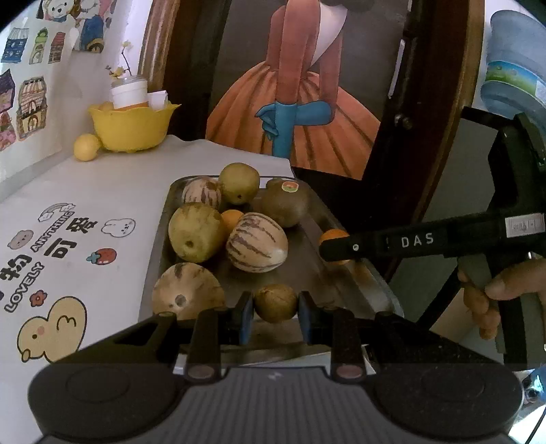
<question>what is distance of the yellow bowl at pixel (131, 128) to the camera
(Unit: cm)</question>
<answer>About 40.1 cm.</answer>
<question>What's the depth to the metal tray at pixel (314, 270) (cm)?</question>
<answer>About 24.2 cm.</answer>
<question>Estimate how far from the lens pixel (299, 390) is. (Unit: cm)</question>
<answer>About 5.1 cm.</answer>
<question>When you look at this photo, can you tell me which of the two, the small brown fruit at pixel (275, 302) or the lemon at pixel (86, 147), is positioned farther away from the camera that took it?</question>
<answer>The lemon.</answer>
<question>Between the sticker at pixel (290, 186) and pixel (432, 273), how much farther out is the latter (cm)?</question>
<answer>About 38.0 cm.</answer>
